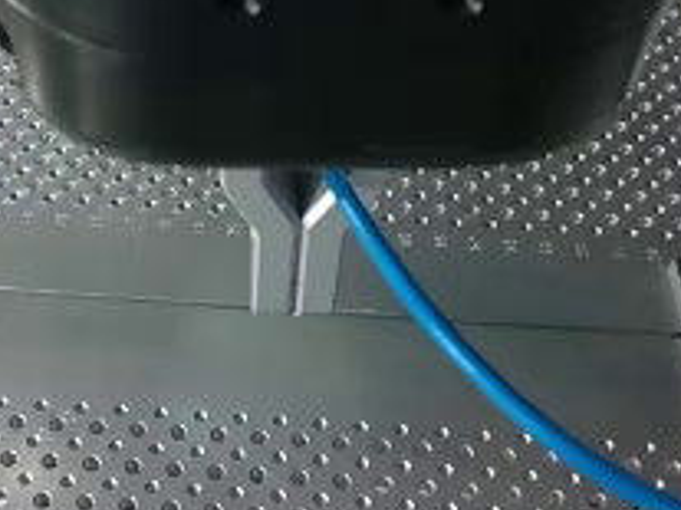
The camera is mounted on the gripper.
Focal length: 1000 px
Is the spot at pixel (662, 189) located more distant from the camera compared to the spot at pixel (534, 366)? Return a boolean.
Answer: True
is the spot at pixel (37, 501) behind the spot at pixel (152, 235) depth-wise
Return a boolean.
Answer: False
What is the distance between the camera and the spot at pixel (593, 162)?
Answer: 639 mm.
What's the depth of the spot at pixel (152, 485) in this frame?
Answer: 468 mm.
